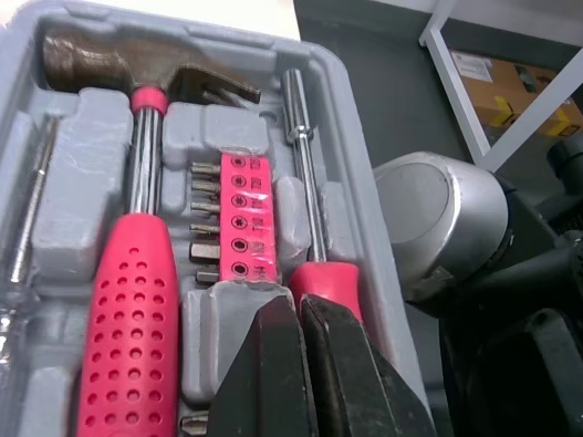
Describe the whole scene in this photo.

A grey moulded tool case holds a claw hammer with a pink handle, a pink strip of screwdriver bits and another pink-handled tool with a metal shaft. Dark gripper fingers reach in from the bottom edge. To the right are a rounded silver and black piece of equipment, a white metal frame and a cardboard box on a grey floor.

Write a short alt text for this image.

Dark gripper fingers over a grey case of pink-handled tools, including a claw hammer and a strip of bits.

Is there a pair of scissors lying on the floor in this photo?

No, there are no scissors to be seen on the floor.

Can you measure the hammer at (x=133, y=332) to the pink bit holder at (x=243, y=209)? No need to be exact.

5 centimeters

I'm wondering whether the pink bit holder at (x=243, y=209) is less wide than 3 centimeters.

yes

